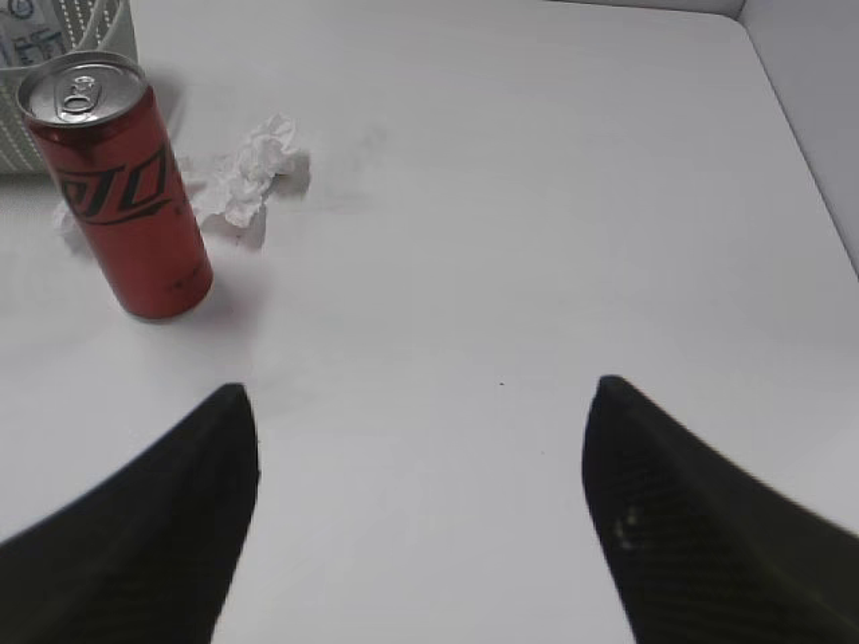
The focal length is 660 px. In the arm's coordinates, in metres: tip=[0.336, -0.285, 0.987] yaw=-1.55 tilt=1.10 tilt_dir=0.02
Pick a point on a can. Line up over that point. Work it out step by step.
Can: at (87, 106)
Spot straight below the gripper: below the picture
Error right in the picture ~ -0.141 m
Error up in the picture ~ 0.188 m
Picture right, in the arm's axes = (cos(yaw), sin(yaw)) = (cos(-1.55), sin(-1.55)) = (0.021, -1.000)
Picture up, in the arm's axes = (-sin(yaw), cos(yaw)) = (1.000, 0.021)
Move = error right * picture right + error up * picture up = -0.141 * (0.021, -1.000) + 0.188 * (1.000, 0.021) = (0.185, 0.145) m
Target = tip + move = (0.336, -0.285) + (0.185, 0.145) = (0.521, -0.140) m
Length of the move = sqrt(0.185**2 + 0.145**2) = 0.235 m
Lined up already (within 0.02 m)? 0.235 >= 0.02, so no
